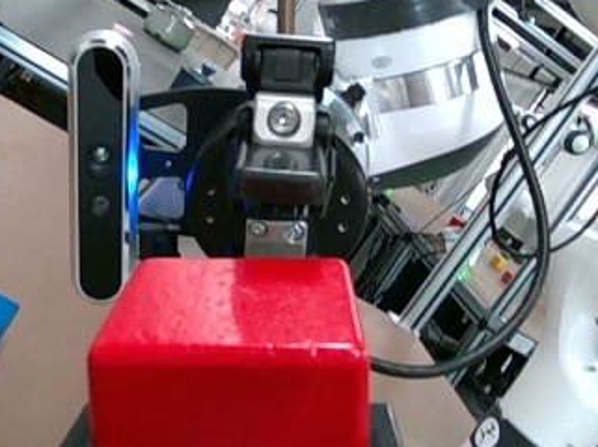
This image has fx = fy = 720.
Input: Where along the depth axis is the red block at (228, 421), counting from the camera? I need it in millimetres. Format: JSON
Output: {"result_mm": 129}
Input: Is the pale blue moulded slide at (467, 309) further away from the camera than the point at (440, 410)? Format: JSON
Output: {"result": null}
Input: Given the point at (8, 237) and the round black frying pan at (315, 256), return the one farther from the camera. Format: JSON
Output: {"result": null}
